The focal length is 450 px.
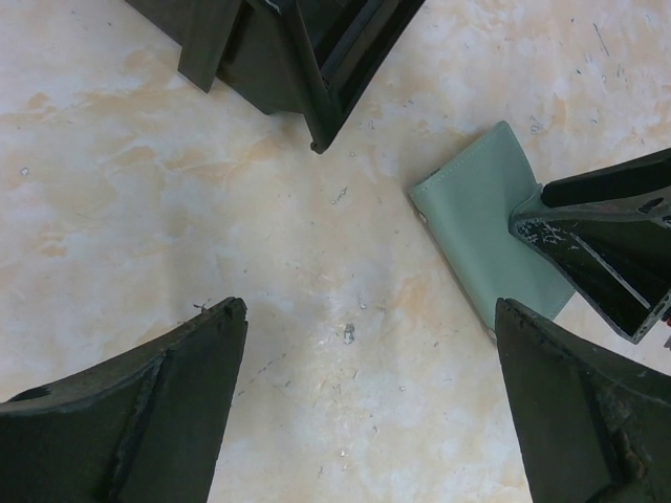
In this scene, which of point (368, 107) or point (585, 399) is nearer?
point (585, 399)

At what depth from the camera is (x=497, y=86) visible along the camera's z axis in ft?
0.845

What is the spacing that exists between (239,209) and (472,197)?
11.2 centimetres

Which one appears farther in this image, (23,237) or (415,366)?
(415,366)

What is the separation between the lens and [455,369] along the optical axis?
23.0cm

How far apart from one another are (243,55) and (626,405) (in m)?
0.155

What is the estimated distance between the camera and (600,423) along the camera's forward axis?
7.8cm

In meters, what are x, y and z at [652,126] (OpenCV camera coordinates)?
(0.235, -0.093, 0.316)

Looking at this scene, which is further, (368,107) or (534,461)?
(368,107)

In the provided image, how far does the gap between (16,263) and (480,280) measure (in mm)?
192

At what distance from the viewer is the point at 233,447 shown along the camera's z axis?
0.607ft

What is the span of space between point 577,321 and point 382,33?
20.4 cm

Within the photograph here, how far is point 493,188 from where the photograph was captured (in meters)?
0.228

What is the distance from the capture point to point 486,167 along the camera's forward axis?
0.227m

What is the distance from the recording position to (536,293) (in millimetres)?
236

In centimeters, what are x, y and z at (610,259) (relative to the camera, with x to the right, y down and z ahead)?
(12.0, 0.3, 18.8)

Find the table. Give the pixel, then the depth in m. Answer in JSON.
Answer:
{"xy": [106, 189], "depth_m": 0.175}

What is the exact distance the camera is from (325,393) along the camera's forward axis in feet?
0.663
